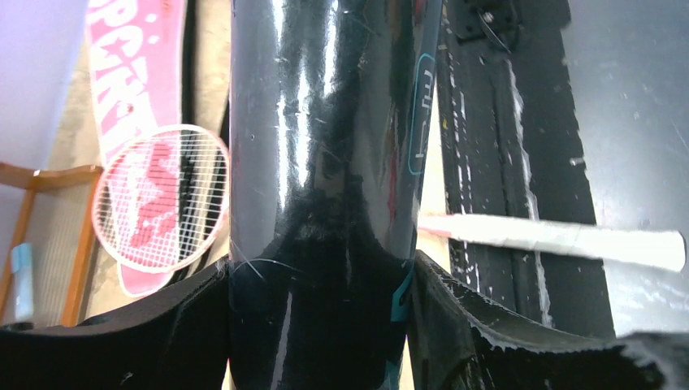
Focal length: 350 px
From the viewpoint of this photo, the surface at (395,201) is 10 cm away.
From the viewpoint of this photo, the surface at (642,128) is 30 cm away.
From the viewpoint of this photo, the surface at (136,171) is 50 cm away.
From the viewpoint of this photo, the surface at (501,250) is 32 cm away.
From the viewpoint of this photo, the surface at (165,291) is 9 cm away.
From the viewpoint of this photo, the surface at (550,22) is 36 cm away.
